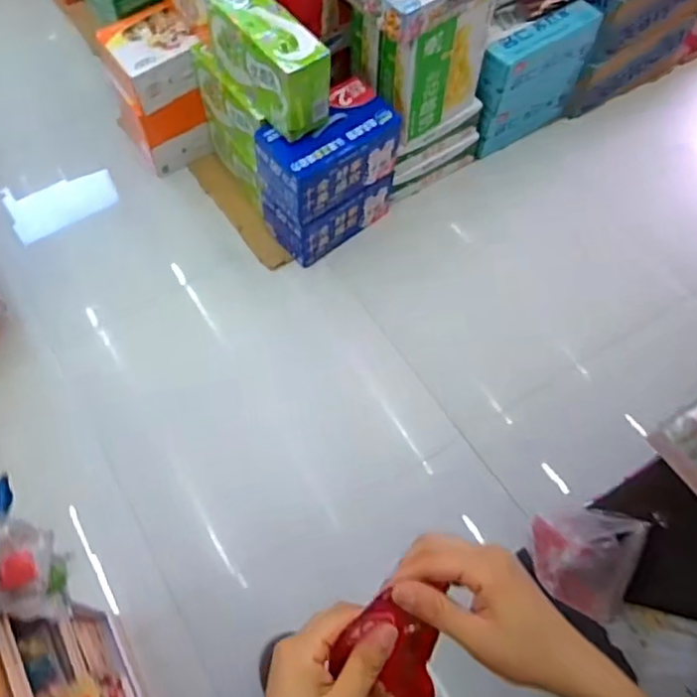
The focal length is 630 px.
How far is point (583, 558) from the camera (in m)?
0.963
